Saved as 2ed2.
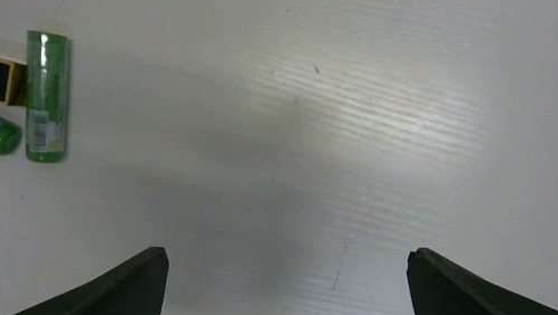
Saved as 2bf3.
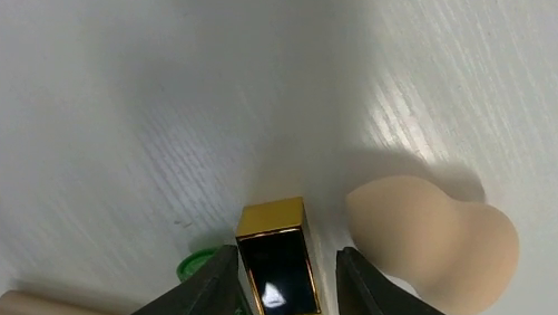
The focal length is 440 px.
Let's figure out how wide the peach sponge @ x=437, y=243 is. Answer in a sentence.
A gripper closing on the peach sponge @ x=437, y=243 needs an opening of about 1.2 inches.
